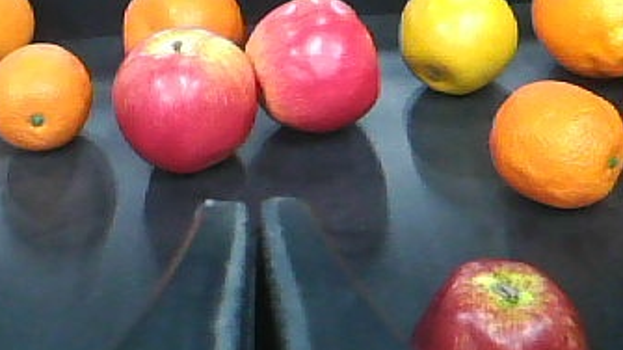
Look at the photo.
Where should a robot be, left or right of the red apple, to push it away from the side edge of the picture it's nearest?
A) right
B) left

A

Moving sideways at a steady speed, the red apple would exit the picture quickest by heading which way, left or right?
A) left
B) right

B

